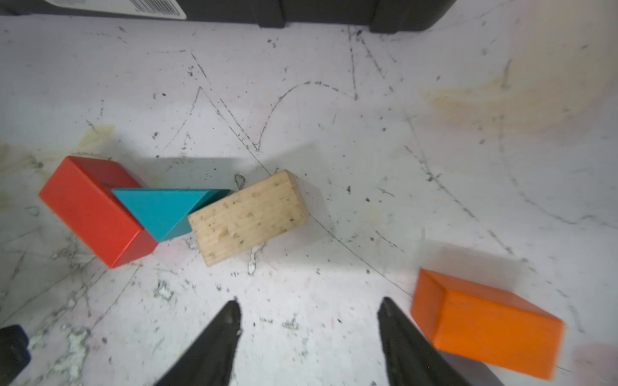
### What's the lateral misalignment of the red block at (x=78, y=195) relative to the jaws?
left by 12.9 cm

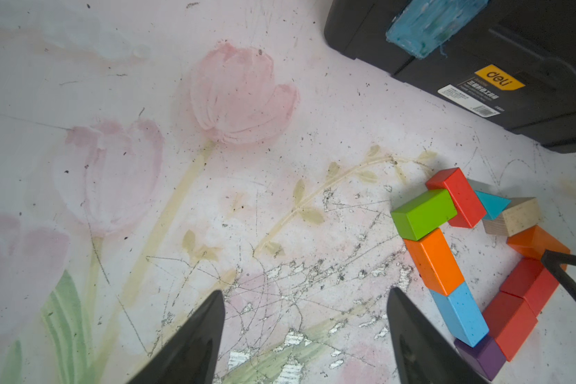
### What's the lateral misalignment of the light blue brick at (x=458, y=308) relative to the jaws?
right by 15.9 cm

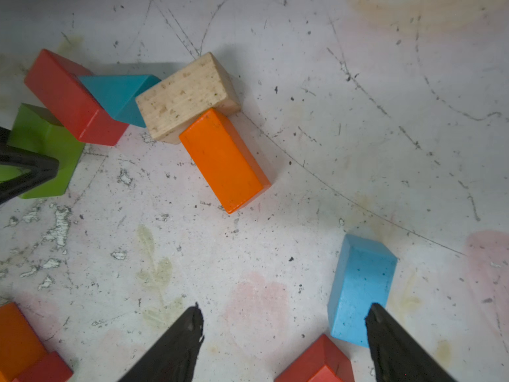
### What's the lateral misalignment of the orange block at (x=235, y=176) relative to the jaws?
left by 3.1 cm

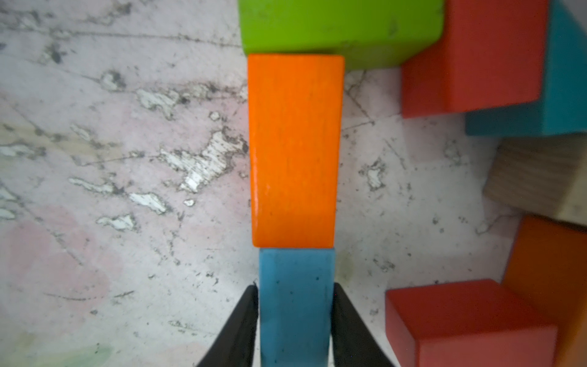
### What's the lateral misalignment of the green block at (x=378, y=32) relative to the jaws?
right by 2.5 cm

